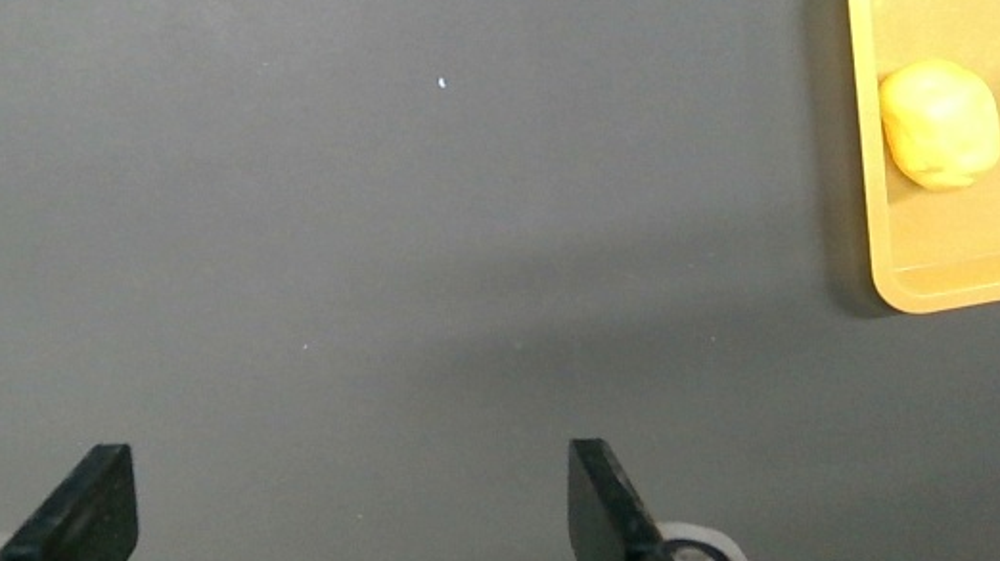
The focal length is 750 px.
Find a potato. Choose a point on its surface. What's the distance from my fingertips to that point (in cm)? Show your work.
Where the fingertips would meet: pixel (354, 489), depth: about 16.4 cm
Potato: pixel (941, 123), depth: about 48.2 cm
Ahead = object depth - fingertip depth = 48.2 - 16.4 = 31.8 cm
Right of the fingertips: about 36.4 cm
Down from the fingertips: about -11.8 cm
Straight-line distance = sqrt(ahead^2 + right^2 + down^2) = sqrt(31.8^2 + 36.4^2 + (-11.8)^2) = 49.8 cm
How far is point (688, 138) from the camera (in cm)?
53.5
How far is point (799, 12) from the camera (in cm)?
52.0
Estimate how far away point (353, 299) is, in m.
0.55
